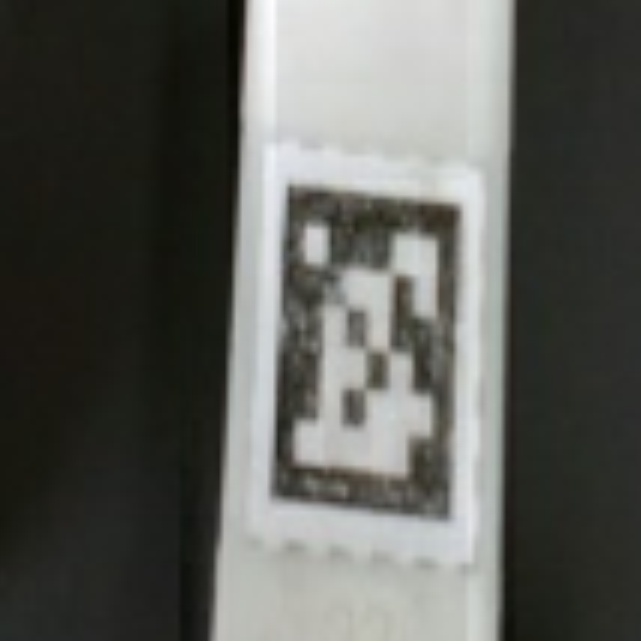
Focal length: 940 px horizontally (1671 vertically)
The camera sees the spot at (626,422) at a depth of 12.9 centimeters.
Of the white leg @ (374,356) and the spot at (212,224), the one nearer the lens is the white leg @ (374,356).
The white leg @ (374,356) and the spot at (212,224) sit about 4.0 centimeters from each other.
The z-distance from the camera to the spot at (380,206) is 10.2 centimeters.
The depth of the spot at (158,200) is 13.4 centimeters.
